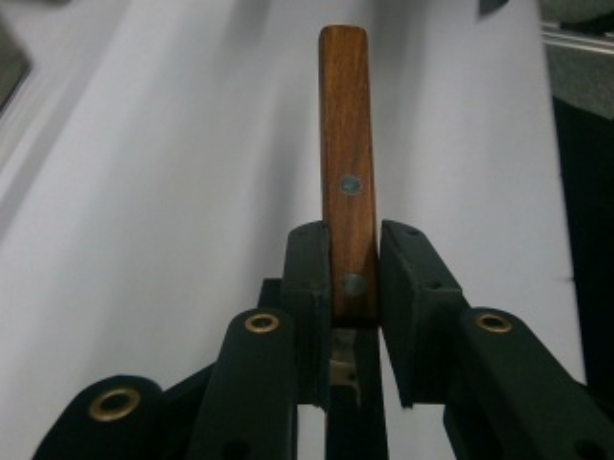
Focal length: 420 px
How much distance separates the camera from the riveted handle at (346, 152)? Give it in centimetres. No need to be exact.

10 cm

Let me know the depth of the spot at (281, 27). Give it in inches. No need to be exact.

9 in

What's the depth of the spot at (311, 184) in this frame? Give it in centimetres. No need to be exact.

18 cm

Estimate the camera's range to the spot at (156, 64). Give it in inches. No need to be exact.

8 in

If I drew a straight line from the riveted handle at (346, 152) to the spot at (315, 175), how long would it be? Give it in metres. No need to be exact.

0.09 m

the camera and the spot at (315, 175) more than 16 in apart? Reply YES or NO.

NO

